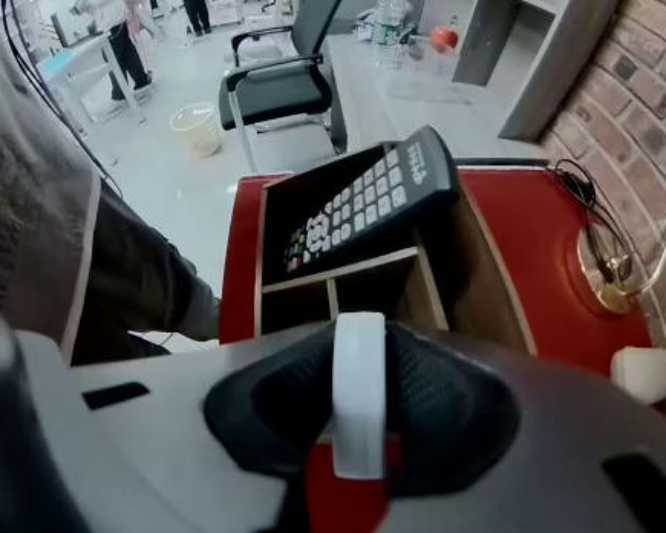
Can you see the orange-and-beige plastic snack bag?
no
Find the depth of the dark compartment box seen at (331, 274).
Somewhere near 5.9 in.
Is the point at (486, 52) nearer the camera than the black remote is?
no
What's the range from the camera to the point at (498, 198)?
Depth: 10.9 in.
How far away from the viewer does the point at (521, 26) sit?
Somewhere near 9.8 in.
